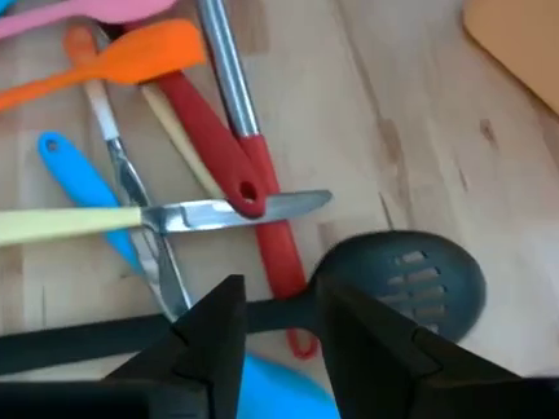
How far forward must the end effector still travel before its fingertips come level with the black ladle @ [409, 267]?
~0.098 meters.
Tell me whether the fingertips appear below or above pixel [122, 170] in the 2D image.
Below.
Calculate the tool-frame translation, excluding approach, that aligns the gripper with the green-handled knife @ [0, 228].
Left 0.147 meters / down 0.027 meters.
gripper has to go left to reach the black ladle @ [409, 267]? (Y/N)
N.
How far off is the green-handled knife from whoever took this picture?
~0.230 meters.
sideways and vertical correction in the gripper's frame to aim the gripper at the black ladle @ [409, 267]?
Right 0.071 meters / down 0.040 meters.
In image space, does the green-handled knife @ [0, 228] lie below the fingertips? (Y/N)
N.
